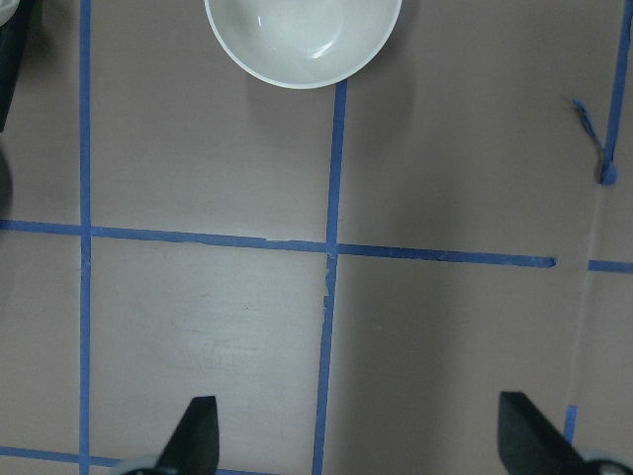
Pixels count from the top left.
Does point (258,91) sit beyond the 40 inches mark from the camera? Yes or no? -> no
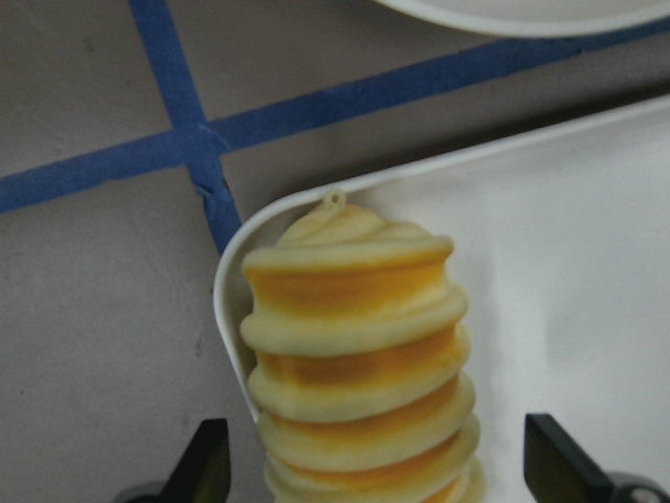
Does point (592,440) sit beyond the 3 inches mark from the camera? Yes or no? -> yes
